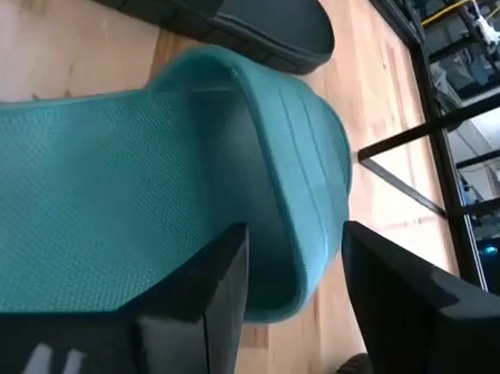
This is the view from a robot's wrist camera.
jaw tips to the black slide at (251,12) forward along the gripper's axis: 14.4cm
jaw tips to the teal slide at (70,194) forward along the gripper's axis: 1.0cm
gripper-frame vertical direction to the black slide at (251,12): up
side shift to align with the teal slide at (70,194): 7.4cm to the left
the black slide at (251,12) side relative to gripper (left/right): left
